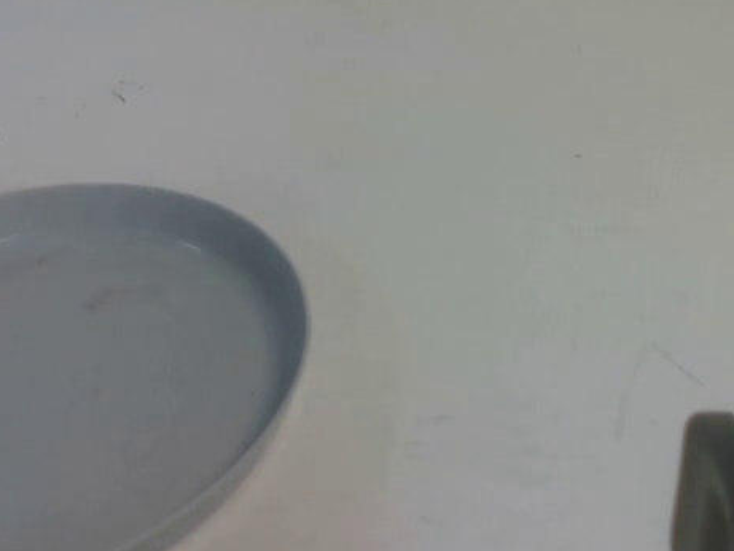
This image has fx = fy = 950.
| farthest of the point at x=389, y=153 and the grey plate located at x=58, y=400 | The point at x=389, y=153 |
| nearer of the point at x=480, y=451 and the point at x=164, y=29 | The point at x=480, y=451 |
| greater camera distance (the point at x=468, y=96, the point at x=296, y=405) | The point at x=468, y=96 |
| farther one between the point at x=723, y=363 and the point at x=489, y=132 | The point at x=489, y=132 |
